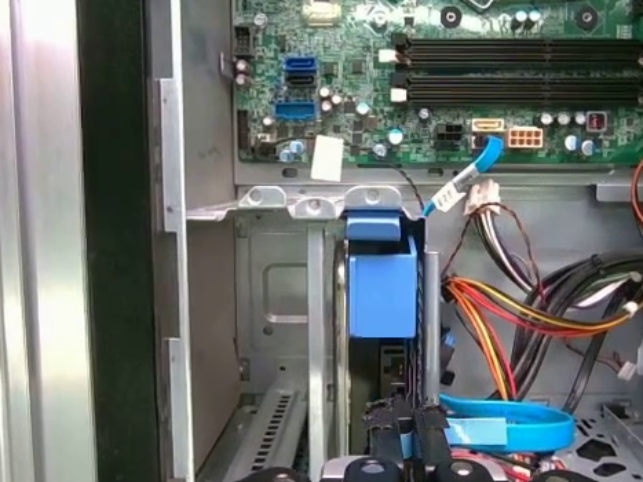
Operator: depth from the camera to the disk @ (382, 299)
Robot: 17.2 centimetres
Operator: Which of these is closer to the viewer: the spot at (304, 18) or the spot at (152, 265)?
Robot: The spot at (152, 265)
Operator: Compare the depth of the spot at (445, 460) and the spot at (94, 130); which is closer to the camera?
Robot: The spot at (445, 460)
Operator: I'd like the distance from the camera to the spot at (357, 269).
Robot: 17.1 centimetres
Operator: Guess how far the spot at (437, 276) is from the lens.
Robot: 18.1 centimetres
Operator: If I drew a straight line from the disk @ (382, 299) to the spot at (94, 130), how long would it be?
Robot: 9.8 centimetres
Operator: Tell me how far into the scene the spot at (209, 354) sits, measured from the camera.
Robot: 27.2 centimetres
